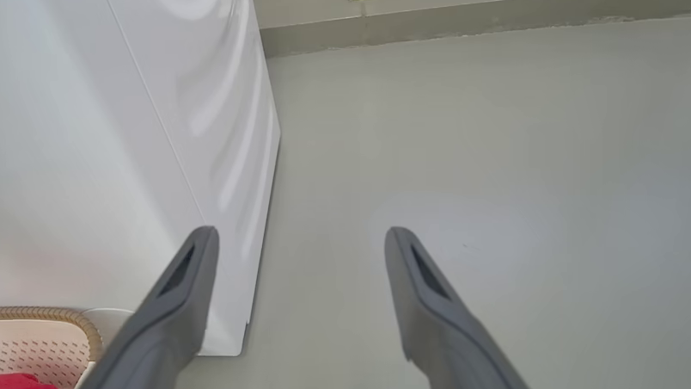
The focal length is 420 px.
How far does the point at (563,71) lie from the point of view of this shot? 36.0 inches
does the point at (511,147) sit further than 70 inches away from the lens no
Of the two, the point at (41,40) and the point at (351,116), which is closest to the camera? the point at (41,40)
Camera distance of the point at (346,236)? 25.0 inches
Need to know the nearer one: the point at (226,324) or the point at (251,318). the point at (226,324)
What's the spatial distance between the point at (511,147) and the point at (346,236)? 13.0 inches
